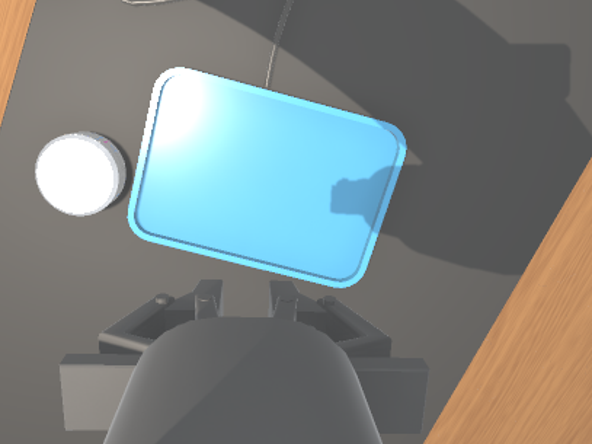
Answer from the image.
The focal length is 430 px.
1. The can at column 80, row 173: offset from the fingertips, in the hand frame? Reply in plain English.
169 mm to the left, 1 mm up and 266 mm forward from the fingertips.
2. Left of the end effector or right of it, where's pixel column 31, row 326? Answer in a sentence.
For pixel column 31, row 326, it's left.
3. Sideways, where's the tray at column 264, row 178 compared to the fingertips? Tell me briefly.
From here, 17 mm to the right.
